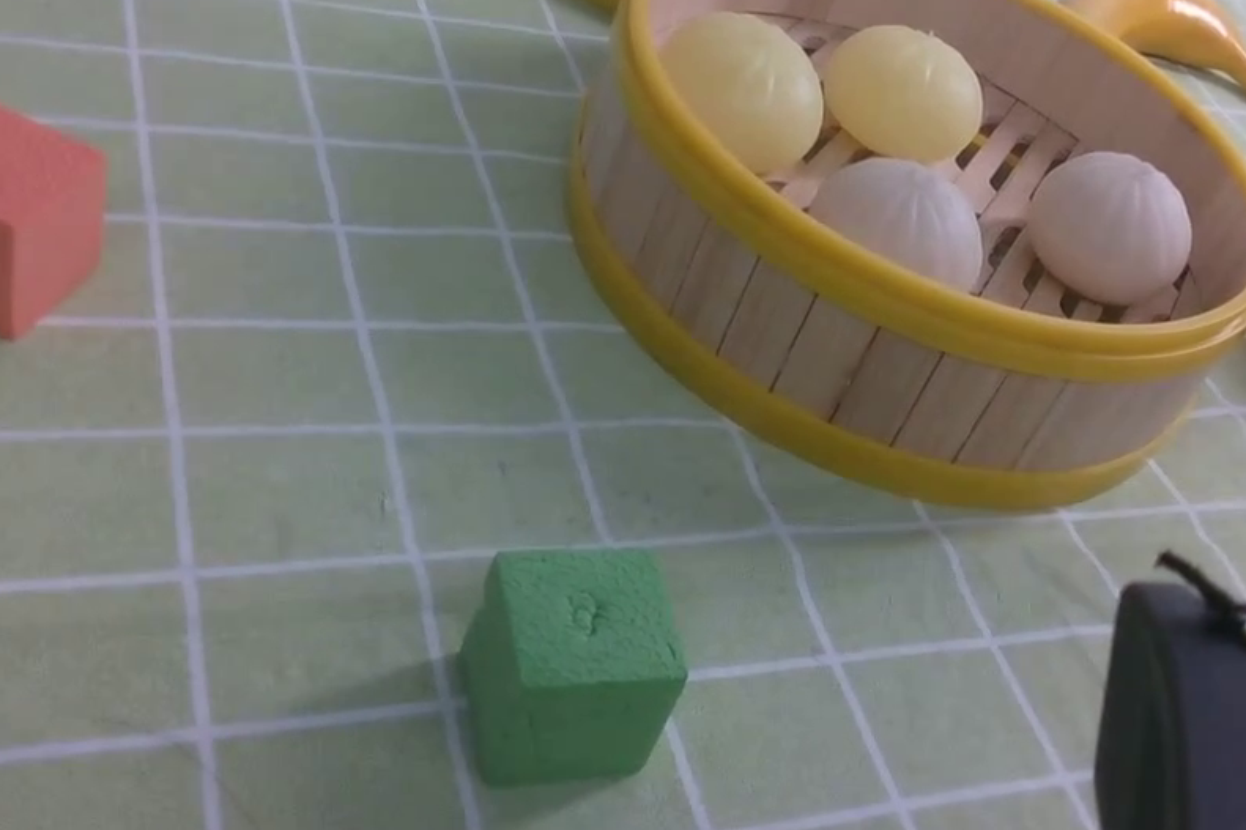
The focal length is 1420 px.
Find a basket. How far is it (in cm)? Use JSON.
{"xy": [993, 397], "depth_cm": 37.4}
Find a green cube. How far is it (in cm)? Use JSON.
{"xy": [572, 665], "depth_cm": 27.3}
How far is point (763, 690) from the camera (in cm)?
32.7
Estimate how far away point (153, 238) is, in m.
0.37
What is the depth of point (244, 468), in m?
0.32
